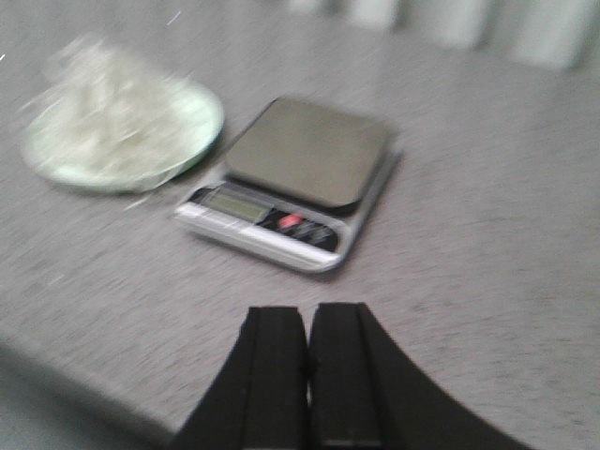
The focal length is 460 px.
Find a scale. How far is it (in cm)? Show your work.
Position in the image: (288, 197)
Endpoints: (230, 146), (365, 218)
Apparent size = √((365 − 230)² + (218 − 146)²) = 153 px
Real size ≈ 14.1 cm
Distance from the camera = focal length × real size ÷ apparent size = 460 × 14.1 ÷ 153 = 42.4 cm
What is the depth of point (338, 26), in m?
0.737
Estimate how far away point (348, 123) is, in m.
0.467
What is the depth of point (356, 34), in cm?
72.1
